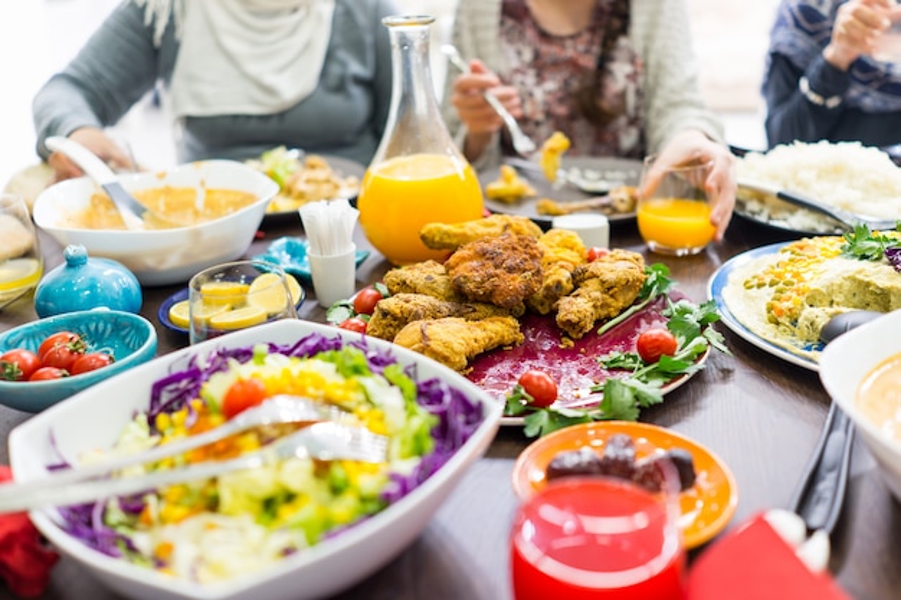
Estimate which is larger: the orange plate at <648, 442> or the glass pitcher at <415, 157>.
the glass pitcher
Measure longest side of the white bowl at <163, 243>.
approx. 0.23 meters
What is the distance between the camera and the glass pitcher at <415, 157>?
approx. 1.28 meters
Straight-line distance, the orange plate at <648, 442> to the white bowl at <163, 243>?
approx. 0.55 meters
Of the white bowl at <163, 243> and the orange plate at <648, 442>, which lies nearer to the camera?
the orange plate
